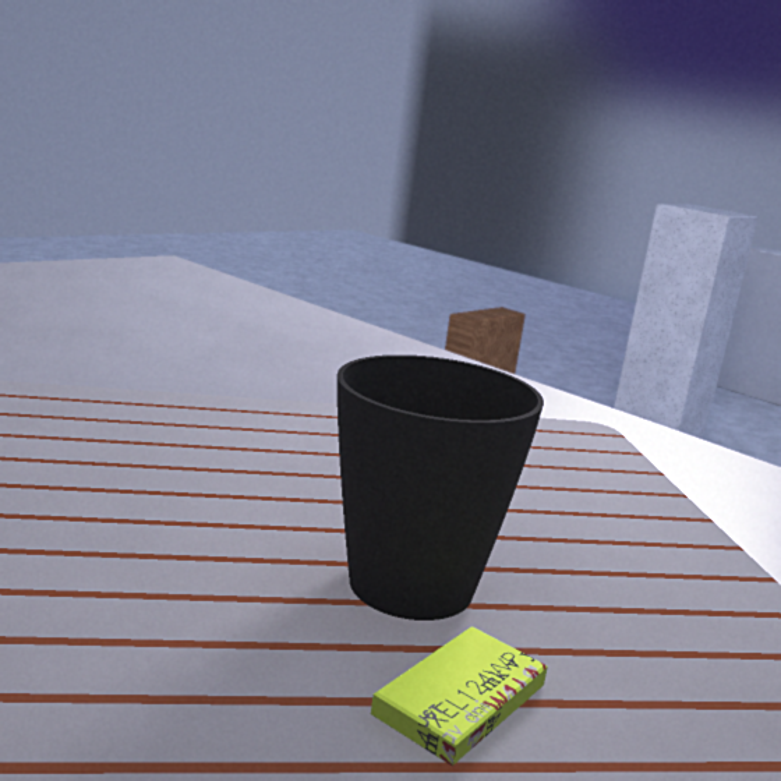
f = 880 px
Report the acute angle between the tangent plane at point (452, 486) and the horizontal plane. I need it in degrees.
82
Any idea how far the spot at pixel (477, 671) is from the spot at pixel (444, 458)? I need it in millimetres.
65
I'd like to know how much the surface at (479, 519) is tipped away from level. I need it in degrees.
80
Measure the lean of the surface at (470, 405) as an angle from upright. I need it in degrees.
8
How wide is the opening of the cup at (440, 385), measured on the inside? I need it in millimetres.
67
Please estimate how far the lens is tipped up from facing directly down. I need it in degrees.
72
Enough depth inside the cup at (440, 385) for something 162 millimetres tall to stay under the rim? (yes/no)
No
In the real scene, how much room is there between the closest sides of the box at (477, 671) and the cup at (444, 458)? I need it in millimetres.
15
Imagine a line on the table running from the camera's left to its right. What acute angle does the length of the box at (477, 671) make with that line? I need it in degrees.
52
